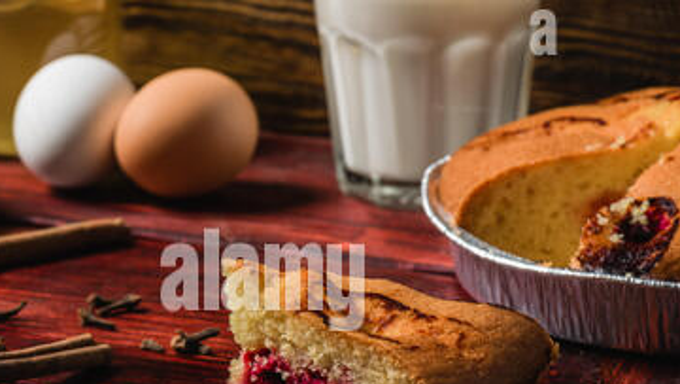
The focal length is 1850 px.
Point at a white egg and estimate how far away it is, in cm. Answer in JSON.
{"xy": [70, 120], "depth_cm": 67.3}
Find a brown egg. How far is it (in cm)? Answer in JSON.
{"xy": [186, 133], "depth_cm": 66.1}
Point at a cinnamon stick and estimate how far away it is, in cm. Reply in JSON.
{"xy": [21, 364], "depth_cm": 52.3}
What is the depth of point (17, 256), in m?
0.62
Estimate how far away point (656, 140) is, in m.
0.57
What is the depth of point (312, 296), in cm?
49.3
